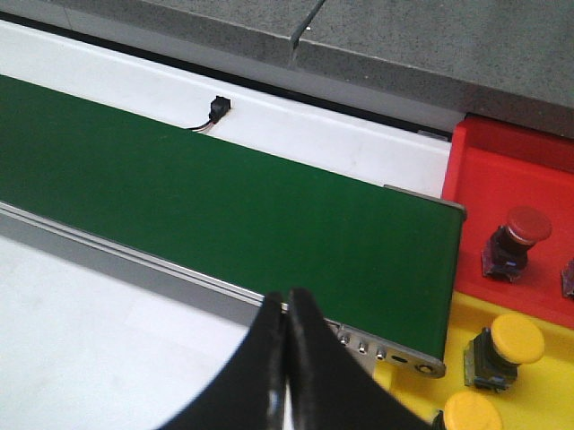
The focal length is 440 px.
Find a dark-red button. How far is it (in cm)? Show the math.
Position in the image: (525, 228)
Opposite edges: (522, 244), (534, 208)
Size in pixels = sqrt((534 - 522)^2 + (244 - 208)^2) = 38 px
Actual size ≈ 3.6 cm
Depth = focal length * actual size / size in pixels = 440 * 3.6 / 38 = 41.7 cm
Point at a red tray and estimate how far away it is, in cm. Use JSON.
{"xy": [484, 179], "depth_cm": 52.6}
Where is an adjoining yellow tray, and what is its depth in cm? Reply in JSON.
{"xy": [417, 386], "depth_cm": 37.2}
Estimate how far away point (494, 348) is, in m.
0.329
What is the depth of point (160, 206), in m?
0.400
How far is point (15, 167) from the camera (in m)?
0.424
